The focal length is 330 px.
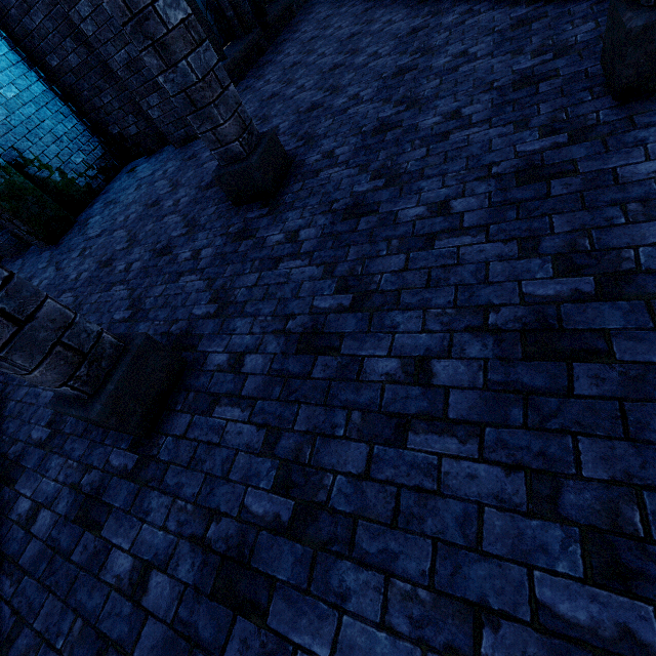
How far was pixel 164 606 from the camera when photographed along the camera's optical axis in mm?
1843

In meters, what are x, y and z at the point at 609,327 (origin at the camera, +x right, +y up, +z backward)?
(1.44, 0.00, -1.68)

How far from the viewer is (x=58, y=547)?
2410 millimetres

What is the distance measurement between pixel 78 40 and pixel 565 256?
9917mm

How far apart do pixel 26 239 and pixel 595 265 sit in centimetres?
1142

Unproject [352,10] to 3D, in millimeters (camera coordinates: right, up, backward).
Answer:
(604, 7957, -8227)

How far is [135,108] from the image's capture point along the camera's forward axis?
7.80 m

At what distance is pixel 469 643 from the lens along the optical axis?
1266 mm

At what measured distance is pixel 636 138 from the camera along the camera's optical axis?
7.48 ft

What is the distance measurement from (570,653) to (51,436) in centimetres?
418

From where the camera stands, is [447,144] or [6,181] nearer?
[447,144]

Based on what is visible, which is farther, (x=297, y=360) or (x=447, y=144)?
(x=447, y=144)

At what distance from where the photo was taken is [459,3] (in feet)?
17.3

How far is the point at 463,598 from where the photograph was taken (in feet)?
4.41

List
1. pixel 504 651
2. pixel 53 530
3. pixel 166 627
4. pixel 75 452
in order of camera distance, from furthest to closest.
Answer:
pixel 75 452, pixel 53 530, pixel 166 627, pixel 504 651

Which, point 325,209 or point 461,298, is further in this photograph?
point 325,209

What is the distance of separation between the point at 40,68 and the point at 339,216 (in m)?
9.34

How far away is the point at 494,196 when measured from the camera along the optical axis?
2.54 metres

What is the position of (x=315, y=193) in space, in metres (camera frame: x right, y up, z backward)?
(-0.15, 1.55, -3.78)

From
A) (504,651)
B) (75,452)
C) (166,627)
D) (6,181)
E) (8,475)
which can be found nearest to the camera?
(504,651)

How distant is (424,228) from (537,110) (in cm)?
157

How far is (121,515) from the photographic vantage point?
2336 mm

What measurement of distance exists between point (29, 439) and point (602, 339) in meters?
4.94
